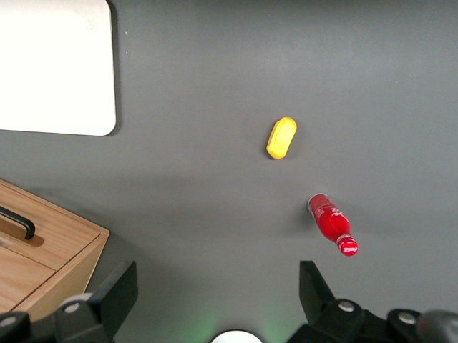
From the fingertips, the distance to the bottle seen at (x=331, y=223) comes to 37 centimeters.
